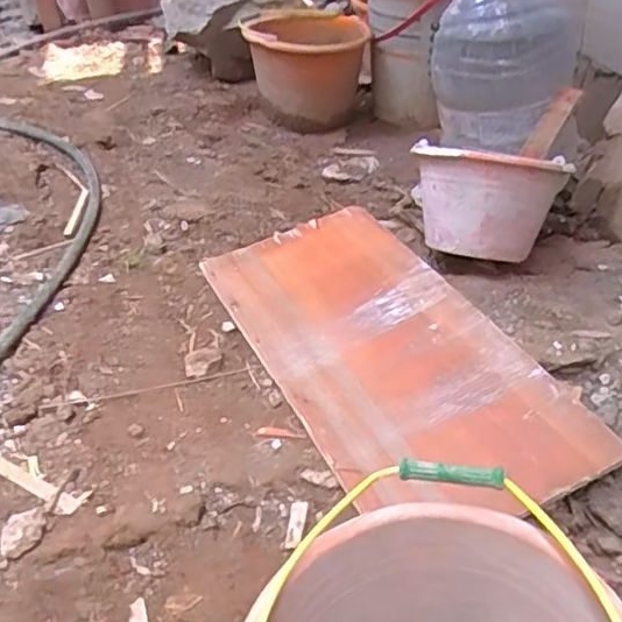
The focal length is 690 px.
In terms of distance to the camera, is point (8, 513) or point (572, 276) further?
point (572, 276)

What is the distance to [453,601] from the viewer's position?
23.38 inches

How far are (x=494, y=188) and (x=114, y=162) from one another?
0.944 m

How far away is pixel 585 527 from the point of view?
795 mm

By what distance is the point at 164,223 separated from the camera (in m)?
1.357

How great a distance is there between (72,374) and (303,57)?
0.929 meters

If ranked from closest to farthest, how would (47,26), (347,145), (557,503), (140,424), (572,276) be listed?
(557,503) → (140,424) → (572,276) → (347,145) → (47,26)

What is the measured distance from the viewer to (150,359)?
3.434 ft

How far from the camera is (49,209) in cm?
149.3

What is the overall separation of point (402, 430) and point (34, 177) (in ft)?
3.749

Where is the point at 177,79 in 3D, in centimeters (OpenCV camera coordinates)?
(-37.6, -65.2, 195.2)

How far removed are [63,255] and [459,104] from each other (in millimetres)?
798

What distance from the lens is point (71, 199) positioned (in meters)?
1.498

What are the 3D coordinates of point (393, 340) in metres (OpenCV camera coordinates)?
(0.117, 0.042, 0.991)

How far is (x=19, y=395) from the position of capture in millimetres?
1007

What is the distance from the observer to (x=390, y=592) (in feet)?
1.951

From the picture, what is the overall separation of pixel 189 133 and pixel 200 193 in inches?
13.68

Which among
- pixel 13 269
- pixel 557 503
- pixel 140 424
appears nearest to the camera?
pixel 557 503

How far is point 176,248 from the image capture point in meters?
1.289

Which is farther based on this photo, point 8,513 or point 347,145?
point 347,145

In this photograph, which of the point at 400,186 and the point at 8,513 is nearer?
the point at 8,513

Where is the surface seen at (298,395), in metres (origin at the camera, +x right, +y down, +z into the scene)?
(-0.016, 0.113, 0.927)

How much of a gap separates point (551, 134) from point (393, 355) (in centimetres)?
55.9
